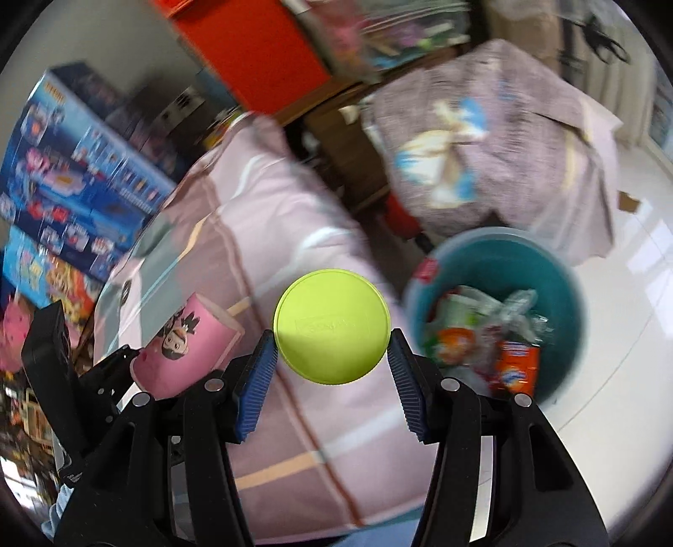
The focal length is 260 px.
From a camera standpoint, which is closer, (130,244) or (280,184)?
(280,184)

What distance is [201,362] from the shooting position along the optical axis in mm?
163

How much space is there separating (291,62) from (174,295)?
0.54 m

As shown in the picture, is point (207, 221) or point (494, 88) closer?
point (494, 88)

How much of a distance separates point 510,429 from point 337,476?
0.19 metres

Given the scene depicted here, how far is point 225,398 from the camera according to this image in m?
0.07

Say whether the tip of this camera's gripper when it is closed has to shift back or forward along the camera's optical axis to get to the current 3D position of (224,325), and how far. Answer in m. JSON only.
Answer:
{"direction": "forward", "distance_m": 0.044}

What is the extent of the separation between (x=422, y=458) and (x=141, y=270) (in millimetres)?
673

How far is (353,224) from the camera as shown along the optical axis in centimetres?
33.2

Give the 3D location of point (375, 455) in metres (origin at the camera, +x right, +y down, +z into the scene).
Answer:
(0.036, 0.154, 0.175)

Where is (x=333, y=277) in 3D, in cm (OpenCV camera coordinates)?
(0.0, 0.3, 12.1)

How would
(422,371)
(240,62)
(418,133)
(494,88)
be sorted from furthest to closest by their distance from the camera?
1. (240,62)
2. (418,133)
3. (494,88)
4. (422,371)

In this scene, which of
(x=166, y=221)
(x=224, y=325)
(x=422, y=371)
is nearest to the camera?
(x=422, y=371)

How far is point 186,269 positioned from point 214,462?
442mm

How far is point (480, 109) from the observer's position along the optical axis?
0.23 m

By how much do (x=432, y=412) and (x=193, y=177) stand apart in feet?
1.96

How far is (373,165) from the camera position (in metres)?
0.65

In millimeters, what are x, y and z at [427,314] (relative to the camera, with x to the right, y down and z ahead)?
(137, 62, 353)

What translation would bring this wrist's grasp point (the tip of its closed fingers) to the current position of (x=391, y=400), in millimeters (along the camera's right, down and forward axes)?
(47, 70, 61)

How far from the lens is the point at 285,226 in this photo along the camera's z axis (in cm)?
30.5

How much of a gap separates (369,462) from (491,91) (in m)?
0.43

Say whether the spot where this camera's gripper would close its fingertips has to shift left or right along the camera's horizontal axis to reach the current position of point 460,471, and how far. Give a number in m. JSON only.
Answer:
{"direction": "right", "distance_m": 0.028}

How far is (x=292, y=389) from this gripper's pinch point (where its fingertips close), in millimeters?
138

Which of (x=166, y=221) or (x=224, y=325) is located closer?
(x=224, y=325)

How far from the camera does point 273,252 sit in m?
0.32

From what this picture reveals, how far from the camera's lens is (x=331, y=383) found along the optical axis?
112 millimetres

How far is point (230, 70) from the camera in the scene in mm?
393
